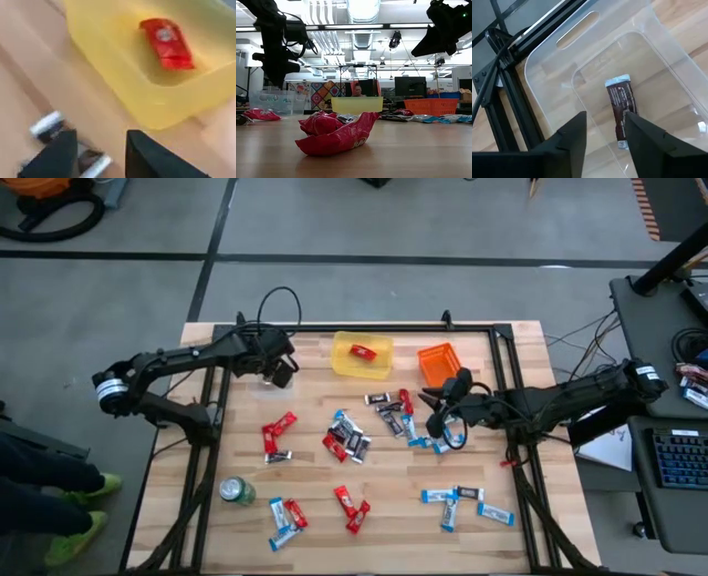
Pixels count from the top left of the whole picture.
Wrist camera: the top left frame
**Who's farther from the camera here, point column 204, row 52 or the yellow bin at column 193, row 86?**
point column 204, row 52

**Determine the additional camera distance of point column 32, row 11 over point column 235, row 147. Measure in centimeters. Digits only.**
11.8

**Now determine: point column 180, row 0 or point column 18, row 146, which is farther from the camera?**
point column 180, row 0

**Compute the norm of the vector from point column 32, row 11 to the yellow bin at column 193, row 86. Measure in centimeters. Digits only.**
24.4

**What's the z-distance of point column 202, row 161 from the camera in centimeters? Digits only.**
31.3

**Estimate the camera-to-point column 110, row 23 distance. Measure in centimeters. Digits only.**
43.1

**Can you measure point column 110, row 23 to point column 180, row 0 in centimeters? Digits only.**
8.3

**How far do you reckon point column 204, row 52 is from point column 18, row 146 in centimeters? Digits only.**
21.6

